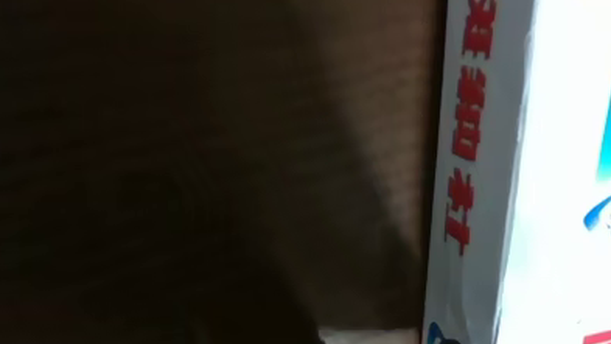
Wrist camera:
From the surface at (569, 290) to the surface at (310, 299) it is 5 centimetres.
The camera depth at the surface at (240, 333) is 9 centimetres.
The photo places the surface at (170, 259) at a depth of 8 centimetres.
